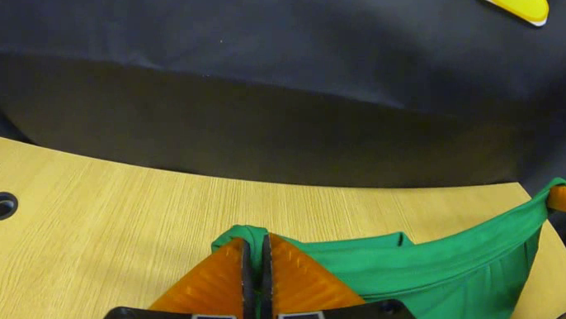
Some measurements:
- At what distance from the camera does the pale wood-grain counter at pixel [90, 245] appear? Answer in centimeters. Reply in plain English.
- The camera is separated from the pale wood-grain counter at pixel [90, 245] by 22.4cm.
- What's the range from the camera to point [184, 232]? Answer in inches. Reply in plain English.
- Point [184, 232] lies at roughly 10.7in from the camera.
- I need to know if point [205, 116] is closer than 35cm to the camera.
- Yes.
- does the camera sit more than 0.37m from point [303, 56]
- No.
